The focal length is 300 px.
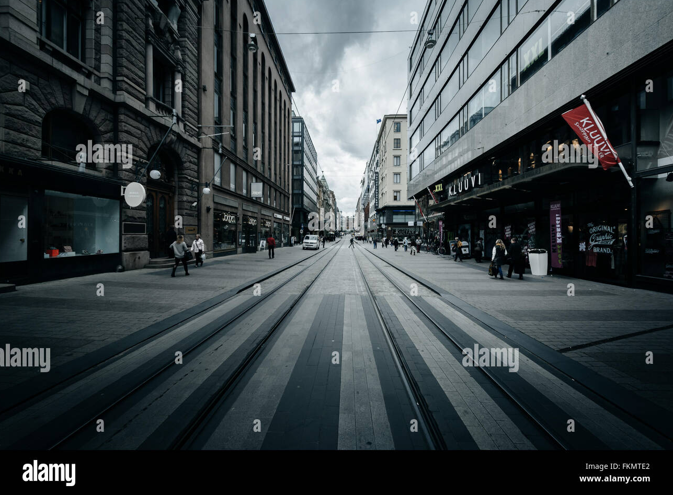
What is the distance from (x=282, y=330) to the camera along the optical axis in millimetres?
5766

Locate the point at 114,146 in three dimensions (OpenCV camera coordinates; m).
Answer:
(-9.56, -4.34, 12.74)

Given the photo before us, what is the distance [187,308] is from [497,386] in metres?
6.66

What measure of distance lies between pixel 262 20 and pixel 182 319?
41174 millimetres

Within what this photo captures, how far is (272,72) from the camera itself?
4077 cm

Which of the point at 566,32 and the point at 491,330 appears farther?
the point at 566,32

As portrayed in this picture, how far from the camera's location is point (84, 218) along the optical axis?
11732 mm

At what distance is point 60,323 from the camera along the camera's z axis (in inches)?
229

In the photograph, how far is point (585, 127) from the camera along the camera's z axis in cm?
1002

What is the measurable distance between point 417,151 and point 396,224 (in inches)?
1132

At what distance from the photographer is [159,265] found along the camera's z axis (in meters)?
14.6

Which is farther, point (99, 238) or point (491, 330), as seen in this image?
point (99, 238)

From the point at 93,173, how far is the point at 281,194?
36556mm

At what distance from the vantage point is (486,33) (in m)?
18.9

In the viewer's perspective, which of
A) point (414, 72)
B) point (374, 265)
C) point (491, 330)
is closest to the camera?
point (491, 330)

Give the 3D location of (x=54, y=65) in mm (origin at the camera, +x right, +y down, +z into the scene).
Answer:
(-9465, -6104, 9921)

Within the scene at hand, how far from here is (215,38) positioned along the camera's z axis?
22400 millimetres

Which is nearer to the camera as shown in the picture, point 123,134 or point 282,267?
point 123,134

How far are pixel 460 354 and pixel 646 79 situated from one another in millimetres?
11486

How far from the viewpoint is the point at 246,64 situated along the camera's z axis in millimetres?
29471

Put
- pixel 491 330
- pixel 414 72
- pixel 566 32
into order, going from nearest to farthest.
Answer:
pixel 491 330, pixel 566 32, pixel 414 72

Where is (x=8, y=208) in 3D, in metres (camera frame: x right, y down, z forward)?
(-9.95, -1.18, 8.98)

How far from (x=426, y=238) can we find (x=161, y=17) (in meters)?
30.9
